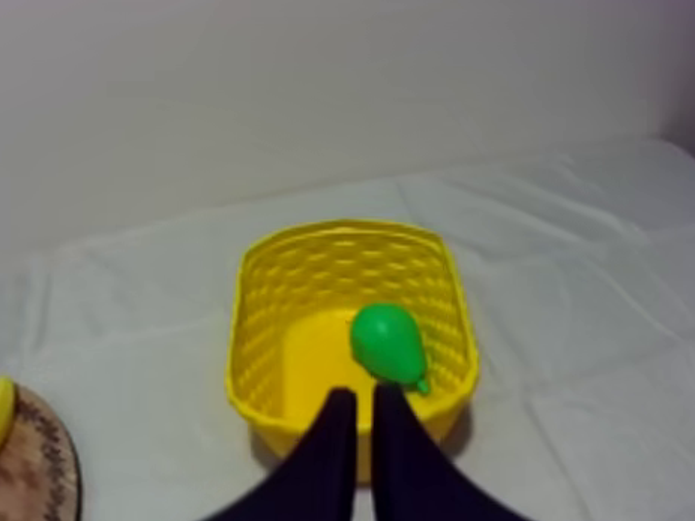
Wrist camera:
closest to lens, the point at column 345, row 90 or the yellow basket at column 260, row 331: yellow basket at column 260, row 331
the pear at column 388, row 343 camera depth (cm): 50
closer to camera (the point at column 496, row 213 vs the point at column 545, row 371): point at column 545, row 371
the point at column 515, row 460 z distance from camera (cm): 44
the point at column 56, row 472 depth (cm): 44
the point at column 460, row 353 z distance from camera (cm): 44
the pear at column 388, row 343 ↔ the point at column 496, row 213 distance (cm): 27
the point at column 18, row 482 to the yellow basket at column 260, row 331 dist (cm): 27
